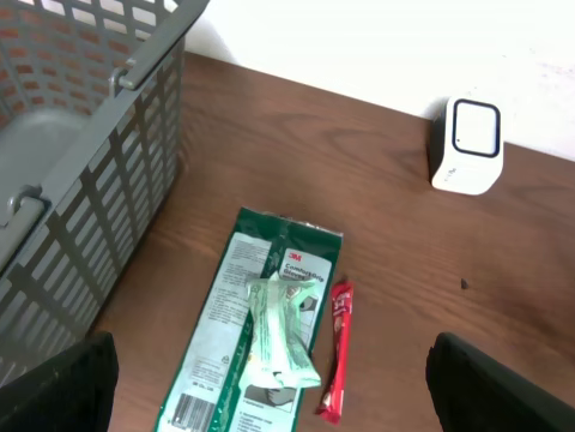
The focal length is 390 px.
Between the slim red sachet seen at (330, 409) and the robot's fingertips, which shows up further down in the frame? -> The slim red sachet seen at (330, 409).
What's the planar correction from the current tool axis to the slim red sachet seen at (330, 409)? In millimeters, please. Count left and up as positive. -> -63, -282
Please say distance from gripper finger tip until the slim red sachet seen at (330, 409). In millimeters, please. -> 352
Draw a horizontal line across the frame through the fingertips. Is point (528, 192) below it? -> No.
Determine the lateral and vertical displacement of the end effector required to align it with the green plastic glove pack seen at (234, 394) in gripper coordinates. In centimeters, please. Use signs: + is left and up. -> 3.6, -26.8
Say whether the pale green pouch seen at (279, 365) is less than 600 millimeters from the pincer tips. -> Yes.
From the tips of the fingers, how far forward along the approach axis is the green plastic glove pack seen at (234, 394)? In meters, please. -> 0.208
